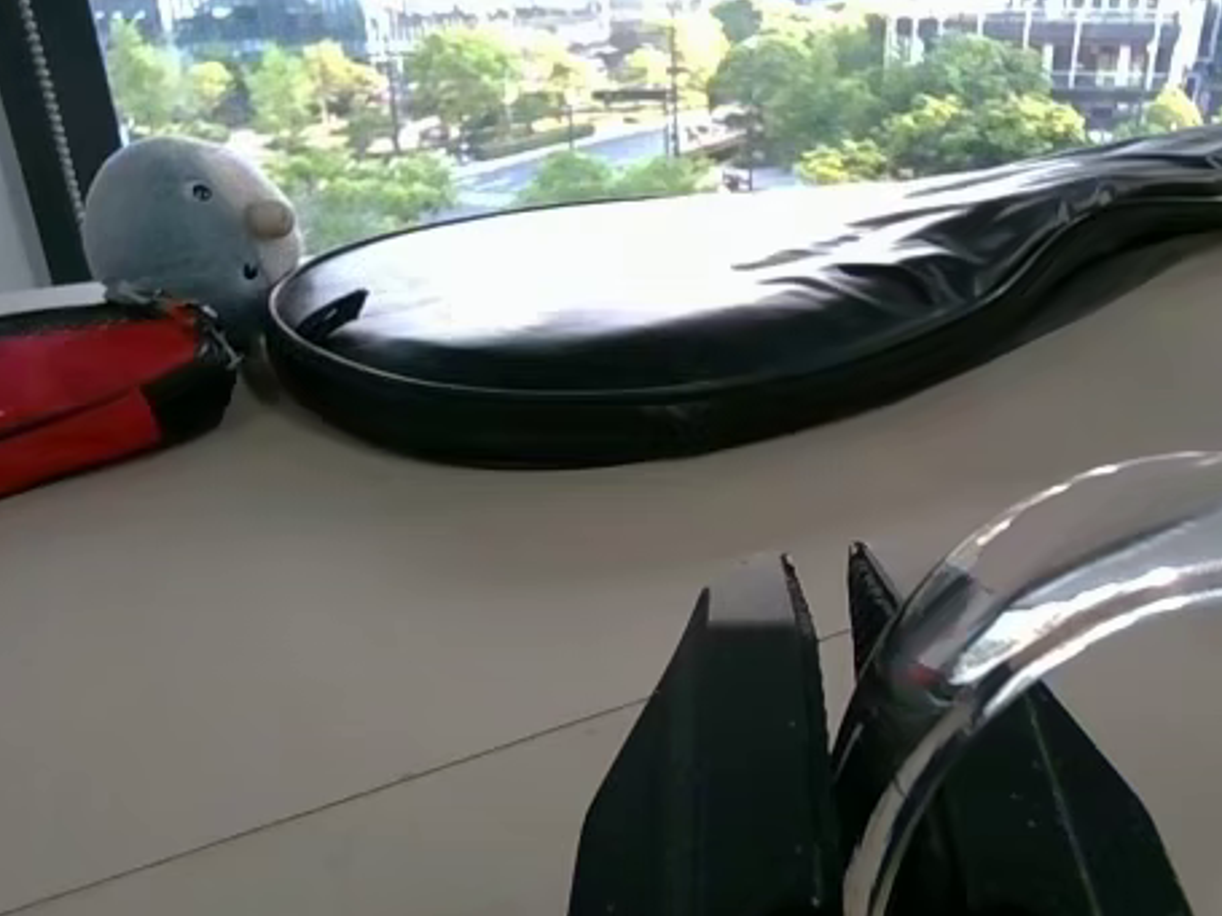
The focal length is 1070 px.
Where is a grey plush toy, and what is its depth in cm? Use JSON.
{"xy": [186, 221], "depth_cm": 33.5}
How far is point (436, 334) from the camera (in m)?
0.300
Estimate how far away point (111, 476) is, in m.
0.277
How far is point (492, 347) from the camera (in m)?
0.293
